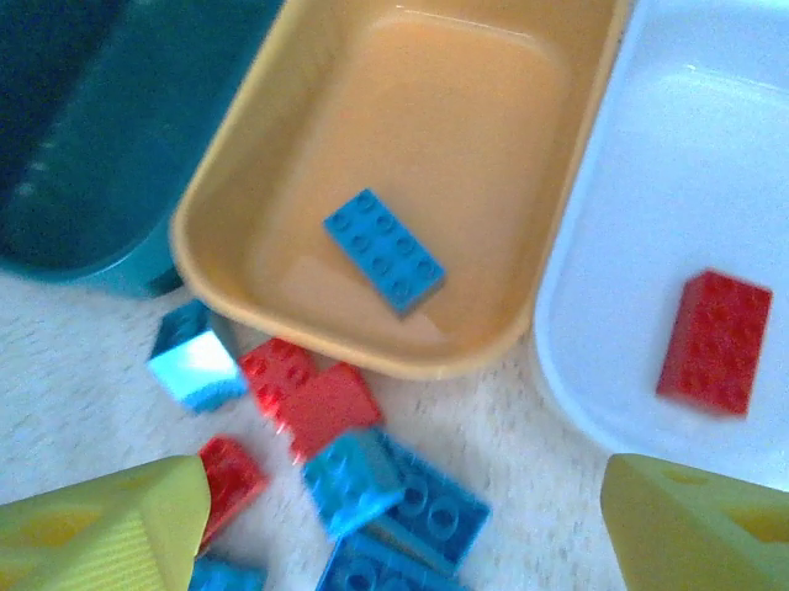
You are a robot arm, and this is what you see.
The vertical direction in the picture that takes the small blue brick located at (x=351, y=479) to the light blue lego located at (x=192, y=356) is up.
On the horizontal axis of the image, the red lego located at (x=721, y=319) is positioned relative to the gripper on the right.
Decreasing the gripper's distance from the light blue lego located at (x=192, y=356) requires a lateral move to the left.
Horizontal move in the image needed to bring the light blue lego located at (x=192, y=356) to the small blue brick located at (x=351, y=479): right.
